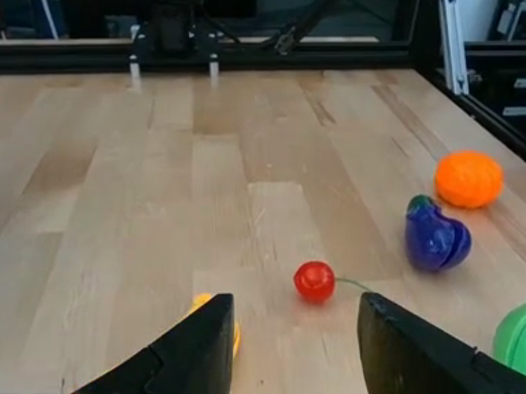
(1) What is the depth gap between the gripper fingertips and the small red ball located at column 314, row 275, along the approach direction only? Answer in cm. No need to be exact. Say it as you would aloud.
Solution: Fourteen centimetres.
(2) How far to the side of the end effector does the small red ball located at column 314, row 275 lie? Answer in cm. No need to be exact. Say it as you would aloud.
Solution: Two centimetres right.
